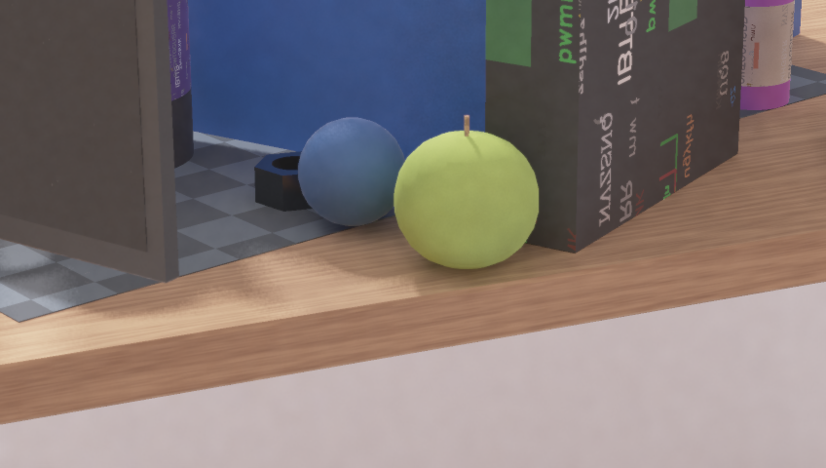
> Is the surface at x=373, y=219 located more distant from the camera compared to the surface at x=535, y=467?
no
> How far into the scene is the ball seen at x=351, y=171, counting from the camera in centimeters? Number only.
113.3
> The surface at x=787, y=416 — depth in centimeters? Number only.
223.7
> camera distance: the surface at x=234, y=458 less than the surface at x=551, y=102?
no
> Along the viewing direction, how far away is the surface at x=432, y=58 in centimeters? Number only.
121.7
